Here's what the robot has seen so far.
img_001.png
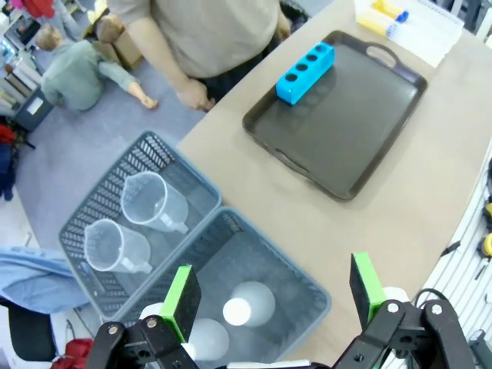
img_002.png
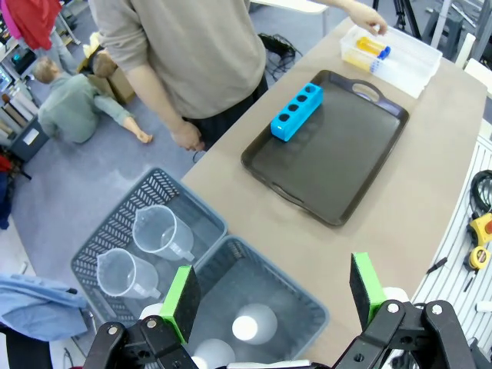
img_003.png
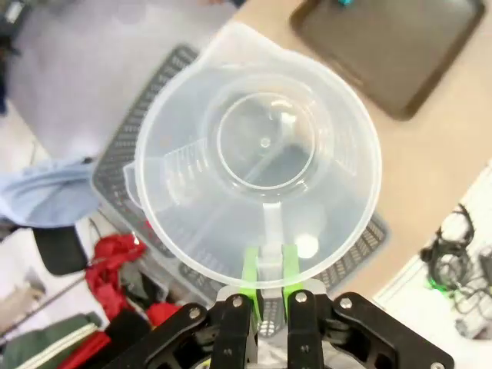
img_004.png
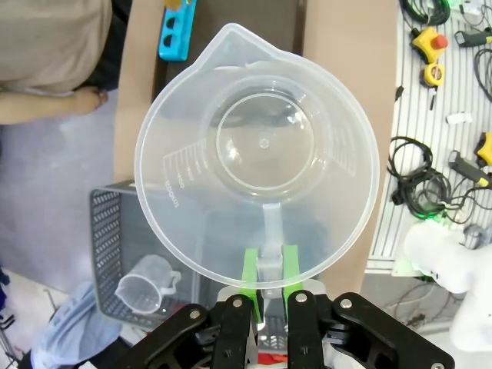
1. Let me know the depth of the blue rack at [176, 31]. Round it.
about 46 centimeters
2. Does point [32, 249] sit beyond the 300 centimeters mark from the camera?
no
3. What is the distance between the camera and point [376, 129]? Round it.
about 54 centimeters
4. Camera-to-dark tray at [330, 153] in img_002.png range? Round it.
about 65 centimeters
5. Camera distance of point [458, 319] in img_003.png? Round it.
about 65 centimeters
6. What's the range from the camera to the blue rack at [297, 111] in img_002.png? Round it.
about 65 centimeters
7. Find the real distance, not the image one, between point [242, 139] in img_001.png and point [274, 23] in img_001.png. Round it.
about 41 centimeters
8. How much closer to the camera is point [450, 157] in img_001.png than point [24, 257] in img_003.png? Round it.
149 centimeters
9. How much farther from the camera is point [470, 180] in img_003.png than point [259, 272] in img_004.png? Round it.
34 centimeters
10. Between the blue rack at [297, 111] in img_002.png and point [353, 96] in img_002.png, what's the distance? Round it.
about 21 centimeters
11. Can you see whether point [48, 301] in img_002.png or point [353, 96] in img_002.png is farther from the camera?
point [48, 301] in img_002.png
